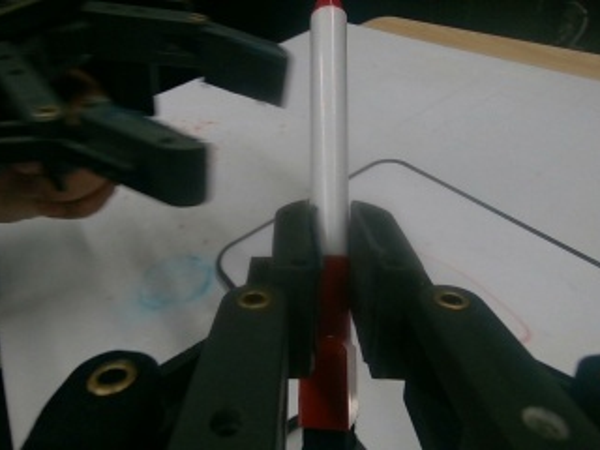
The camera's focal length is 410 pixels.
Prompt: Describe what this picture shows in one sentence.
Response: A dark gripper holds a red and white marker upright above a white surface with faint coloured marks and a dark outline, while another dark gripper is visible at the upper left.

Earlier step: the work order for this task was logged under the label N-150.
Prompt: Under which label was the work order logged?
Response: N-150

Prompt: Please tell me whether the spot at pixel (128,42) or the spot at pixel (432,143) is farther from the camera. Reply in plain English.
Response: Between the spot at pixel (432,143) and the spot at pixel (128,42), the one that lies farther from the camera is the spot at pixel (432,143).

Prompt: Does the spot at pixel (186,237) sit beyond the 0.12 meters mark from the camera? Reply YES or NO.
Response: YES

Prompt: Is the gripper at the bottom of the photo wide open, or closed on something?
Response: closed on something

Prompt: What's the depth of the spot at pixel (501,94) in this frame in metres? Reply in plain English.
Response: The camera depth at the spot at pixel (501,94) is 0.366 meters.

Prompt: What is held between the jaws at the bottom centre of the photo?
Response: a red and white marker

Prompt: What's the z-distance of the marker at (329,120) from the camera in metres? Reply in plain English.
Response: The distance between the camera and the marker at (329,120) comes out to 0.100 meters.

